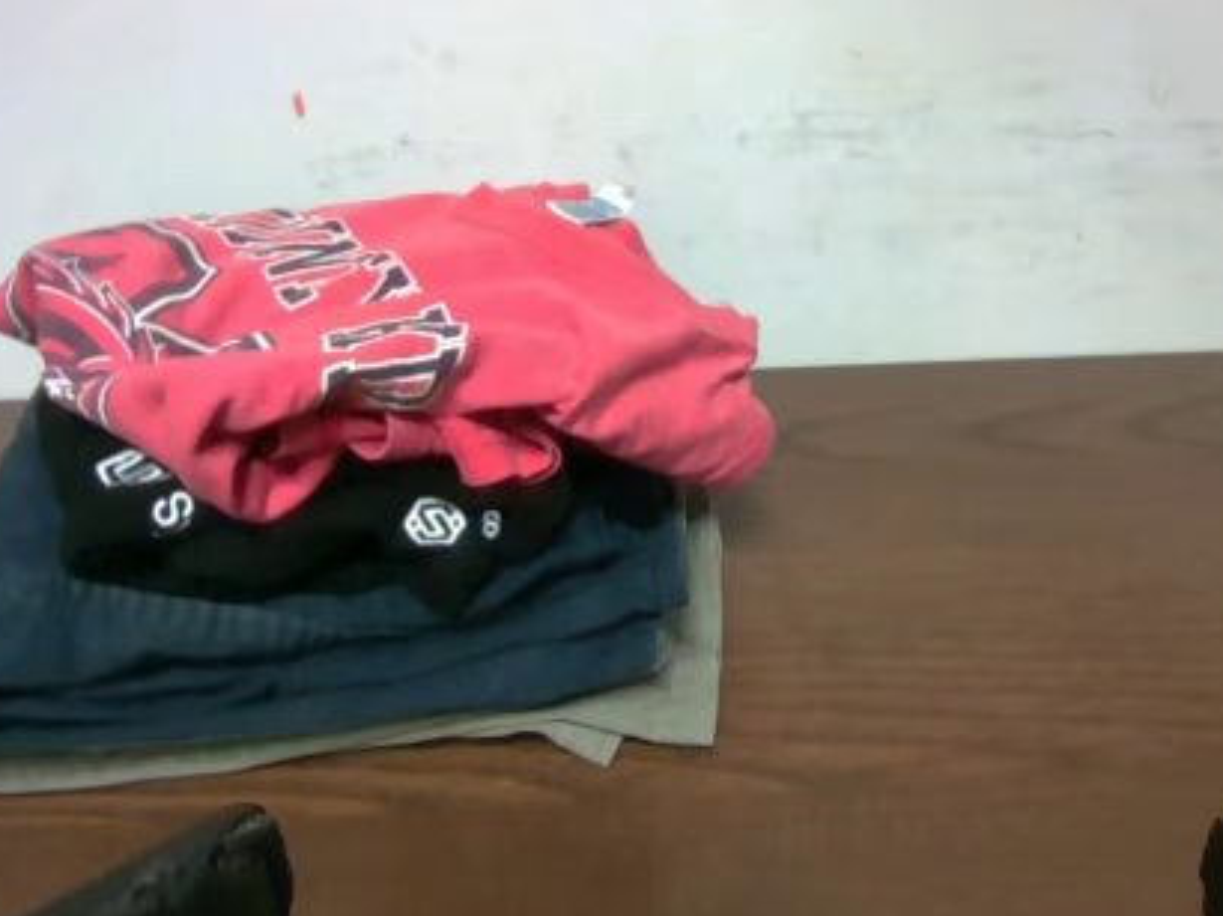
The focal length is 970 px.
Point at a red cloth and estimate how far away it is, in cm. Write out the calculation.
Location: (428, 323)
Opposite edges: (47, 377), (755, 326)
Apparent span = √((755 − 47)² + (377 − 326)²) = 710 px
Actual span ≈ 24.6 cm
Distance from the camera = focal length × actual span / apparent span = 970 × 24.6 / 710 = 33.6 cm
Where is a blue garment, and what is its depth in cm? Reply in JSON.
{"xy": [49, 660], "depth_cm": 28.4}
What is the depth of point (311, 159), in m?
0.539
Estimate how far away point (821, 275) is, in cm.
59.0
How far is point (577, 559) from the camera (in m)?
0.340
